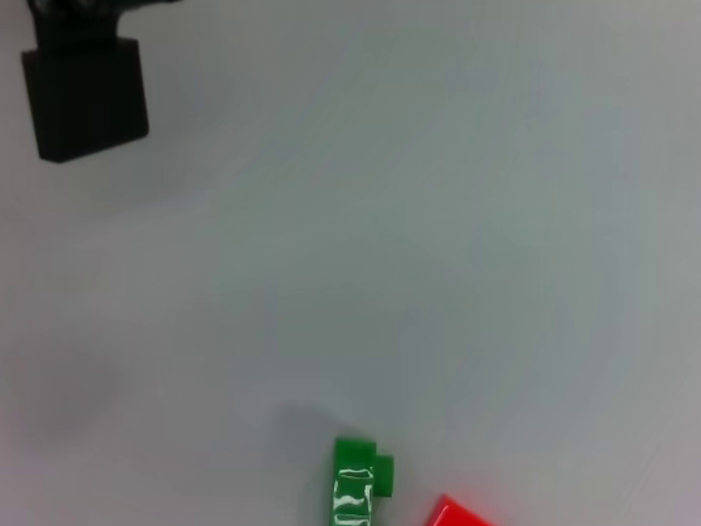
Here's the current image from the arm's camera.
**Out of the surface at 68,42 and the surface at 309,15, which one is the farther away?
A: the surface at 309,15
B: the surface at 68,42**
A

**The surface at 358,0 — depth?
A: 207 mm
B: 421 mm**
A

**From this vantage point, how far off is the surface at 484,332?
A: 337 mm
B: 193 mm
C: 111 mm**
B

